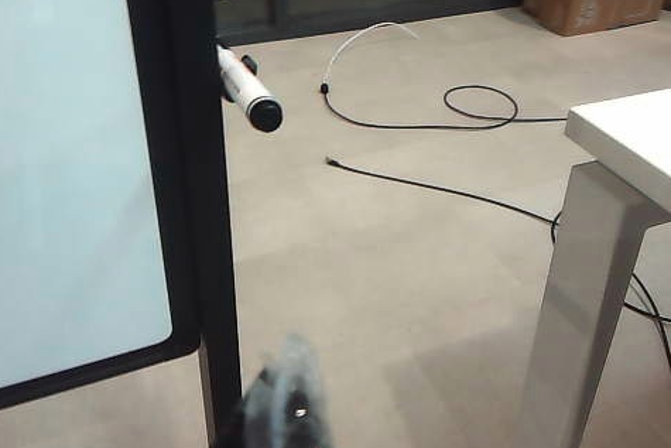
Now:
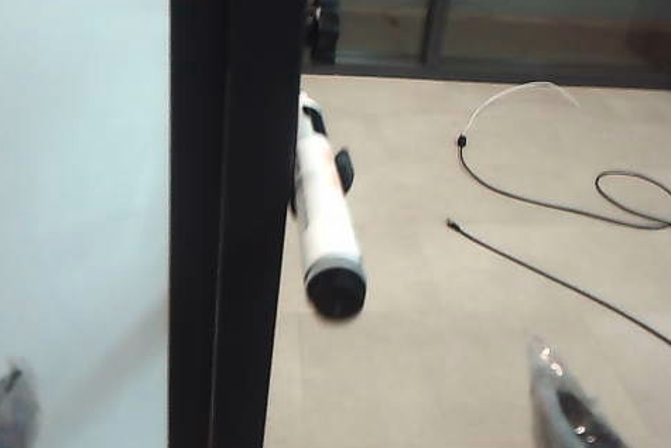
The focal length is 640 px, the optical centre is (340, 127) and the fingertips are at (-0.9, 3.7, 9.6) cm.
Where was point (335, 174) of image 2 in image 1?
[245, 67]
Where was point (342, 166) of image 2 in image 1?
[247, 63]
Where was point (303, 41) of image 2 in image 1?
out of view
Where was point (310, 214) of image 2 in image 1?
[238, 85]
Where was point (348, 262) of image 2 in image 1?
[269, 97]
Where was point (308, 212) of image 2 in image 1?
[237, 85]
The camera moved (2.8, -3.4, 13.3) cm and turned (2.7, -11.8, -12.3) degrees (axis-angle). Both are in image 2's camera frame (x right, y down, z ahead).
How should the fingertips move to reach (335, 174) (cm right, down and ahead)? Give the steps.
Same point in image 1: (245, 67)
Lens distortion: small
Corrected for the turn = (245, 67) rotated by (-2.7, 11.8, 12.3) degrees = (388, 93)
Parallax in y = 93 - 174 = -81 px
Pixels from centre = 93 - 127 = -34 px
Depth = (focal length · move down - pixels from centre · move ahead) / parallax = (640 · (-3.4) - (-34) · 13.3) / (-81) = (-2176 - (-452.2)) / (-81) = -1723.8 / (-81) = 21.3 cm
Right of the camera = (x - centre x) · depth / focal length = (335 - 340) · 21.3 / 640 = -0.2 cm
Down from the camera = (y - centre y) · depth / focal length = (174 - 127) · 21.3 / 640 = 1.6 cm
From the fingertips = (right, down, depth) - fingertips = (-0.2, 1.6, 21.3) - (-0.9, 3.7, 9.6) = (0.7, -2.1, 11.7) cm
Would the fingertips close on that exact spot? no
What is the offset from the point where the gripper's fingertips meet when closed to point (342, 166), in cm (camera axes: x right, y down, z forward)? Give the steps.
Same point in image 1: (247, 63)
Lens distortion: small
Corrected for the turn = (247, 63) rotated by (-2.7, 11.8, 12.3) degrees = (391, 89)
Parallax in y = 89 - 166 = -77 px
Pixels from centre = 89 - 127 = -38 px
Depth = (focal length · move down - pixels from centre · move ahead) / parallax = (640 · (-3.4) - (-38) · 13.3) / (-77) = (-2176 - (-505.4)) / (-77) = -1670.6 / (-77) = 21.7 cm
Right of the camera = (x - centre x) · depth / focal length = (342 - 340) · 21.7 / 640 = 0.1 cm
Down from the camera = (y - centre y) · depth / focal length = (166 - 127) · 21.7 / 640 = 1.3 cm
From the fingertips = (right, down, depth) - fingertips = (0.1, 1.3, 21.7) - (-0.9, 3.7, 9.6) = (1.0, -2.4, 12.1) cm
Would the fingertips close on that exact spot? no
